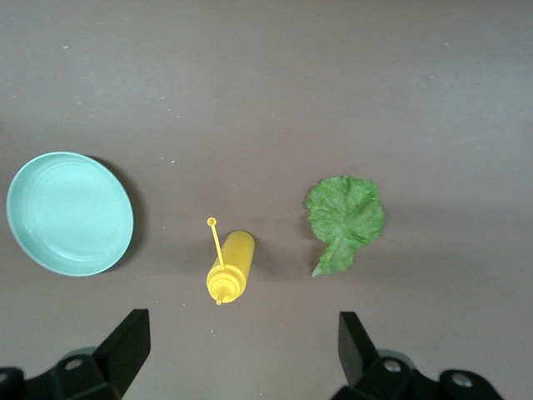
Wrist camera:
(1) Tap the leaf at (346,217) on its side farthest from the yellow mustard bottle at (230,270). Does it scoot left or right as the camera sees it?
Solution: left
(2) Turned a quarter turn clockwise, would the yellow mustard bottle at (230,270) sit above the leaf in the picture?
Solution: yes
